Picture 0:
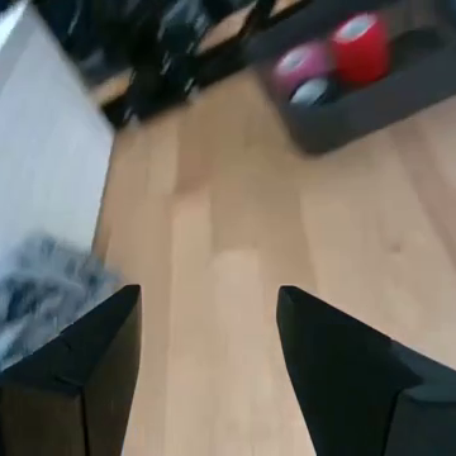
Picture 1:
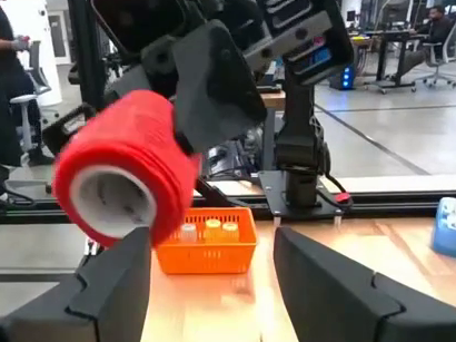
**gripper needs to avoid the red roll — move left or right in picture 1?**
Right.

